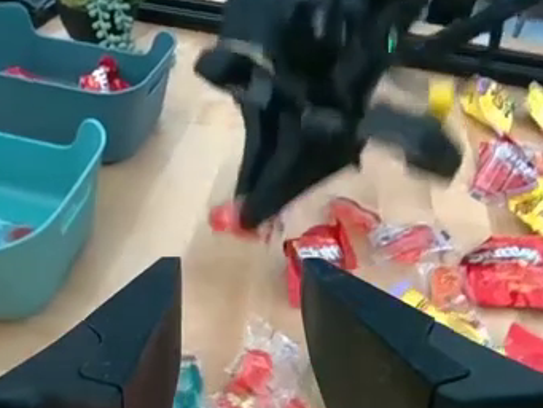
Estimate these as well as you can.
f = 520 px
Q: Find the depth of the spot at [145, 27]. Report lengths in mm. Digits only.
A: 682
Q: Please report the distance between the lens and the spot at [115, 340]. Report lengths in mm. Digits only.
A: 67
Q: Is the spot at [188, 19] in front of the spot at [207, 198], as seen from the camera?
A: no
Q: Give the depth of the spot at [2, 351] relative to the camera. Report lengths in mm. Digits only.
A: 292
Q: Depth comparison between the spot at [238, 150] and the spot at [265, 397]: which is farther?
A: spot at [238, 150]
